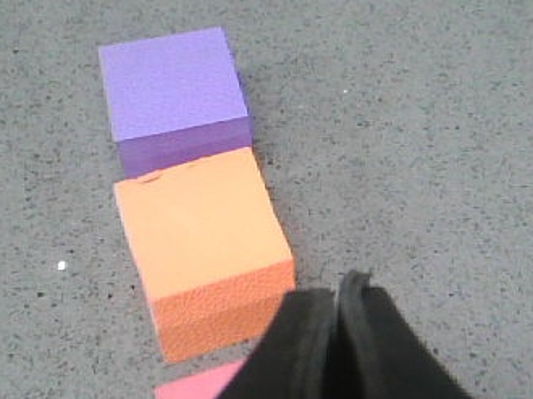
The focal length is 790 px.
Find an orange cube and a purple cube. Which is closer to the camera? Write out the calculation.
Orange cube: at (210, 251), depth: about 31.4 cm
Purple cube: at (178, 112), depth: about 35.8 cm
Depths: 31.4 < 35.8
Answer: orange cube
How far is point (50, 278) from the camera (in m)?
0.37
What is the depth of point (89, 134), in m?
0.42
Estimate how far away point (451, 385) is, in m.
0.09
